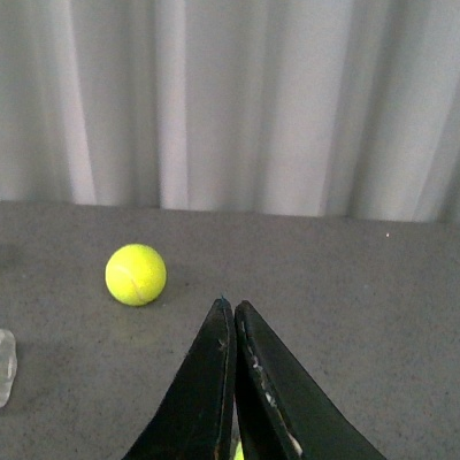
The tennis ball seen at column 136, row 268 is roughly 2.6 inches across.
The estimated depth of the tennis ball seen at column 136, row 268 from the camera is 19.6 inches.
